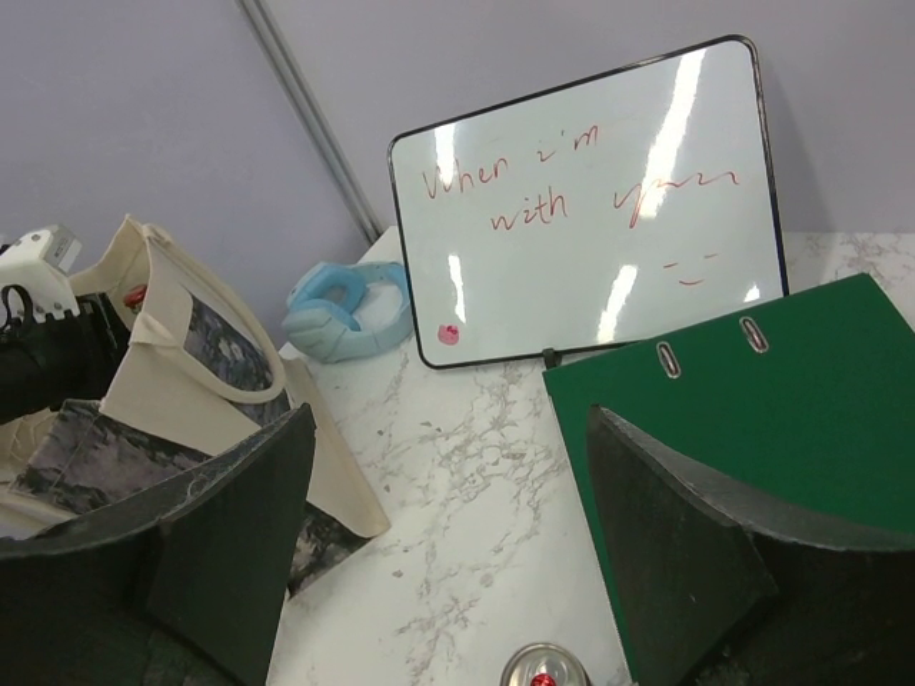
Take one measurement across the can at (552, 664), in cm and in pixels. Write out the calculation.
True size ≈ 4.3 cm
Endpoints: (508, 664), (581, 664)
Size in the image = 581 − 508 = 73 px
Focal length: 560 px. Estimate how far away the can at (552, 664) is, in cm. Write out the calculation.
Distance from the camera = focal length × true size / size in the image = 560 × 4.3 / 73 = 33.0 cm
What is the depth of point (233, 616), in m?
0.095
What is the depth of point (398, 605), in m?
0.524
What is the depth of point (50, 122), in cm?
66.1
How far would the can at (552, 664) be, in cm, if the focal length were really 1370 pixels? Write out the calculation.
Distance from the camera = focal length × true size / size in the image = 1370 × 4.3 / 73 = 80.7 cm
